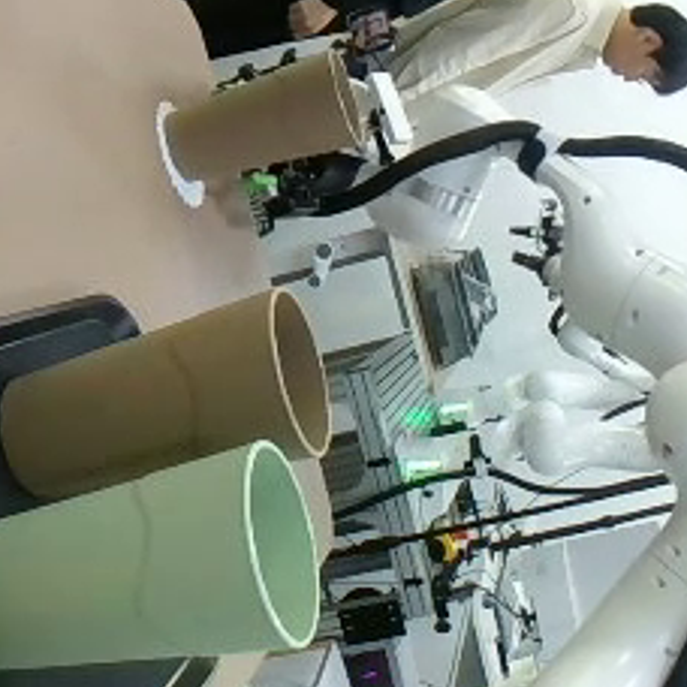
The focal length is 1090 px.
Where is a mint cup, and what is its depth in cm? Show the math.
Pixel: (173, 561)
Edge pixels: (115, 486), (129, 657)
Apparent size = √((129 − 115)² + (657 − 486)²) = 172 px
Physical size ≈ 6.9 cm
Distance from the camera = focal length × physical size ÷ apparent size = 1090 × 6.9 ÷ 172 = 43.7 cm
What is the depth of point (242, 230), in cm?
114.7
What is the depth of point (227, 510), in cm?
40.3
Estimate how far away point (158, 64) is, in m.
0.990
